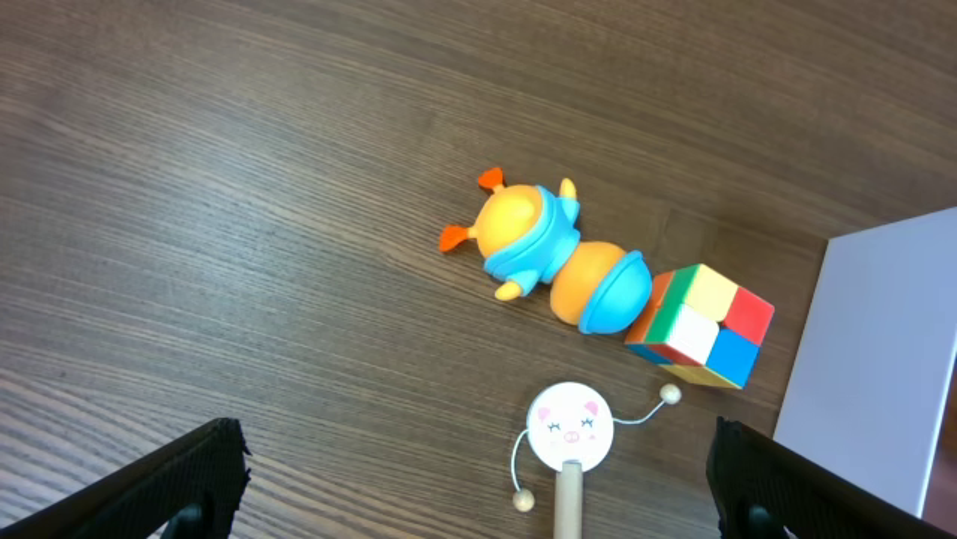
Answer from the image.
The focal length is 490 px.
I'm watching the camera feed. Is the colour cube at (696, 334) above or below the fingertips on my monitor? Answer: Above
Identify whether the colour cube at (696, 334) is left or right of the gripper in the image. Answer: Right
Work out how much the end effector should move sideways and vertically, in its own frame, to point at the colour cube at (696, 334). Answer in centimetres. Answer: Right by 11.3 centimetres, down by 6.9 centimetres
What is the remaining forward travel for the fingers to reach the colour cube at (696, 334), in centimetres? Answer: Roughly 14.2 centimetres
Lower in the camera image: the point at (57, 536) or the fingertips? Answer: The point at (57, 536)
